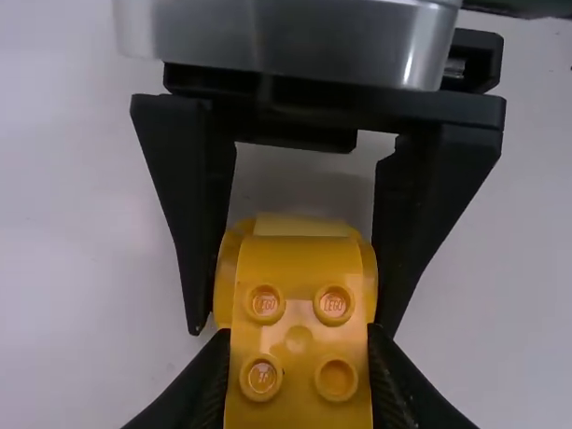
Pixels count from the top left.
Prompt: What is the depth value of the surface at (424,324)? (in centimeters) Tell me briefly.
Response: It's 14.8 cm away.

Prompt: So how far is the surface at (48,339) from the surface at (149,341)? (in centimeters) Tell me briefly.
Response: Estimated: 3.7 cm.

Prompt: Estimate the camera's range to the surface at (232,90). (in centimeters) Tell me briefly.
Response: That's 9.9 cm.

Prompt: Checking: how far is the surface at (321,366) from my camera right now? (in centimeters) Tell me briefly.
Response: I'd say 7.8 cm.

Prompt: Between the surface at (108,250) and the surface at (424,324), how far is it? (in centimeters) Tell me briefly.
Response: Looks like 13.5 cm.

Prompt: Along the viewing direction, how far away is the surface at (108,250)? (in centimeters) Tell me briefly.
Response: The camera is 15.5 cm from the surface at (108,250).

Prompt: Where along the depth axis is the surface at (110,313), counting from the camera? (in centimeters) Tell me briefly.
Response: Looks like 14.3 cm.

